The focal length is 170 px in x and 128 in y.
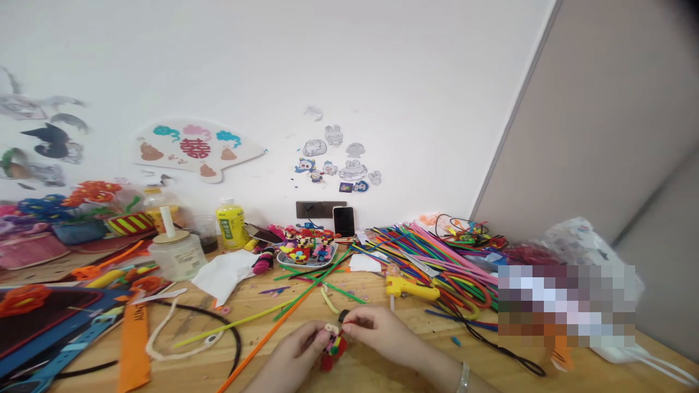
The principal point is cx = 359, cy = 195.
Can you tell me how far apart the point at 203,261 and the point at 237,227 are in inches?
4.92

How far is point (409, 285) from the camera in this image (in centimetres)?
37.6

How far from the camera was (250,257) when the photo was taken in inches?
18.59

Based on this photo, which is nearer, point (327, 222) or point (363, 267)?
point (363, 267)

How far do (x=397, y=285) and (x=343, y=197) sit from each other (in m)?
0.364

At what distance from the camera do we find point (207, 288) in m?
0.351

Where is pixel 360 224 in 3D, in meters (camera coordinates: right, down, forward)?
(0.004, 0.146, 0.660)

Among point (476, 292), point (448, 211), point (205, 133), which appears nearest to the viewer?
point (476, 292)

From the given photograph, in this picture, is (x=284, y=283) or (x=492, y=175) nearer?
(x=284, y=283)

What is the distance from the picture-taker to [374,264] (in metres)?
0.470

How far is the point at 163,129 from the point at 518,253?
1033 millimetres

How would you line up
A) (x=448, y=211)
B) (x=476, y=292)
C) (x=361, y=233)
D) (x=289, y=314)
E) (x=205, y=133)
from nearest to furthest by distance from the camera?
(x=289, y=314), (x=476, y=292), (x=205, y=133), (x=361, y=233), (x=448, y=211)

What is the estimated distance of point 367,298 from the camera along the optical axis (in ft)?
1.210

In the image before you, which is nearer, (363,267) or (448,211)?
(363,267)

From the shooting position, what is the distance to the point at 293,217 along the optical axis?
0.612m

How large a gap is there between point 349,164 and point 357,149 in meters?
0.065

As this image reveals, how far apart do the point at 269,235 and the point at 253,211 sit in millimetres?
134

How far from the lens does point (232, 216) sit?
1.593 feet

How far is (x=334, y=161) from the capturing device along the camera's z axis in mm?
548

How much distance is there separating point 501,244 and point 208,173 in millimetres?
932

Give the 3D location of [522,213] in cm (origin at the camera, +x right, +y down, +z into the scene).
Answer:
(59.7, 9.0, 63.9)

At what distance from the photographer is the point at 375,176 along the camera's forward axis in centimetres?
59.0

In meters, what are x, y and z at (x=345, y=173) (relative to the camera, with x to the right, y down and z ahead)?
(-0.046, -0.097, 0.569)
